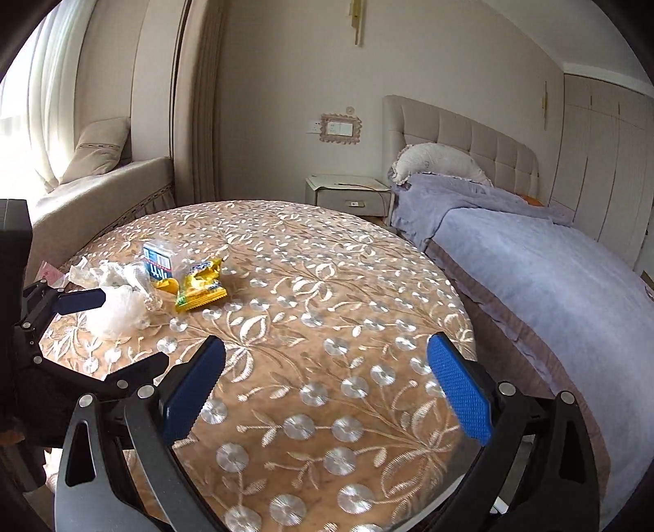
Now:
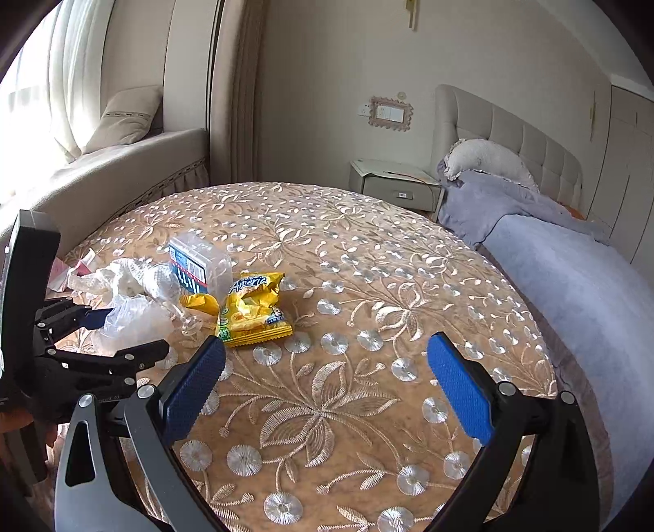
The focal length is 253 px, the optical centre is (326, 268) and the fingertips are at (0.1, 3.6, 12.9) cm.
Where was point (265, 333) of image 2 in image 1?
[209, 296]
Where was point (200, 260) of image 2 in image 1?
[166, 253]
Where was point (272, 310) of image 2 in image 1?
[214, 281]
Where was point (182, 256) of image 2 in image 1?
[153, 253]
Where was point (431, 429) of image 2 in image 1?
[331, 359]
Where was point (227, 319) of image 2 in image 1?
[184, 291]
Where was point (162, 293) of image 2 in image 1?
[139, 284]
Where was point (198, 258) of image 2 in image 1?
[164, 252]
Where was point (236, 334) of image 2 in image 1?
[189, 299]
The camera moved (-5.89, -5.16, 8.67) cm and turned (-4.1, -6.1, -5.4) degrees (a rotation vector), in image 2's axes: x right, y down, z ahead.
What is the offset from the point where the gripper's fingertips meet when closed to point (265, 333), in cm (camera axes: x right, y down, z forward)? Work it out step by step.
Same point in image 1: (209, 296)
Lens distortion: small
With the camera's turn undone = (209, 296) rotated by (4.1, 6.1, 5.4) degrees = (239, 268)
Shift in y = 268 - 333 = -65 px
Pixels from centre = 268 - 268 = 0 px
Depth = (focal length × move down - pixels from centre × move ahead) / shift = (253 × (-5.16) - 0 × 8.67) / (-65) = (-1305.48 - 0) / (-65) = -1305.48 / (-65) = 20.1 cm
Right of the camera ≈ -5.1 cm
Down from the camera ≈ 5.4 cm
Offset = (right, down, depth) - fingertips = (-5.1, 5.4, 20.1) - (0.1, 3.6, 12.9) = (-5.2, 1.8, 7.2) cm
Would the fingertips close on that exact spot? no
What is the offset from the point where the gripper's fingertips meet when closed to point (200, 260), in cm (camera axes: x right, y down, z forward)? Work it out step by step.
Same point in image 1: (166, 253)
Lens distortion: too large to triangulate
Depth by eye ≈ 21.2 cm
Right of the camera ≈ -11.6 cm
Down from the camera ≈ -0.8 cm
Offset = (right, down, depth) - fingertips = (-11.6, -0.8, 21.2) - (0.1, 3.6, 12.9) = (-11.7, -4.4, 8.3) cm
Would the fingertips close on that exact spot? no
